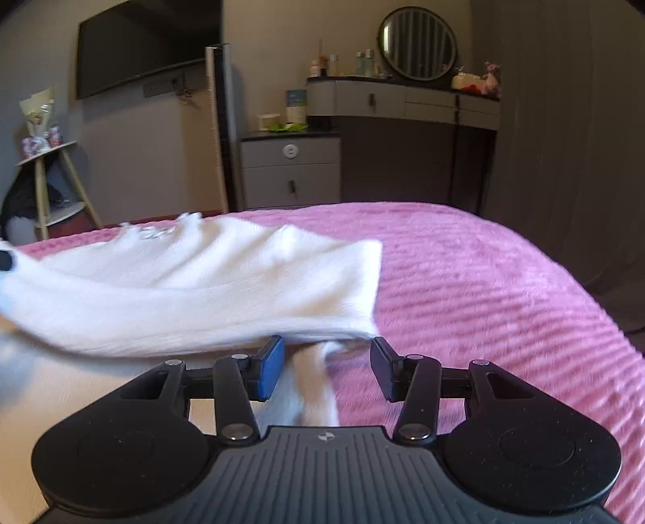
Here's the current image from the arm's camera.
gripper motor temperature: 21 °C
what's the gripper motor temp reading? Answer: The gripper motor temperature reads 21 °C.
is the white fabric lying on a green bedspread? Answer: No, the bedspread under the white fabric is pink.
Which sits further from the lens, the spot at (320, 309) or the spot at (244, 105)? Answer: the spot at (244, 105)
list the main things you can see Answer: A bed with a pink cover, white fabric, a black gripper, a wall-mounted TV, a dressing table with drawers, a mirror and a small side stand.
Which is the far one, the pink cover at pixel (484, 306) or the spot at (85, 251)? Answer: the spot at (85, 251)
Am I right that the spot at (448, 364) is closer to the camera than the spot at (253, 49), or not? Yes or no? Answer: yes
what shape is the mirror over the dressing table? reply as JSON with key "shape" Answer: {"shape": "round"}
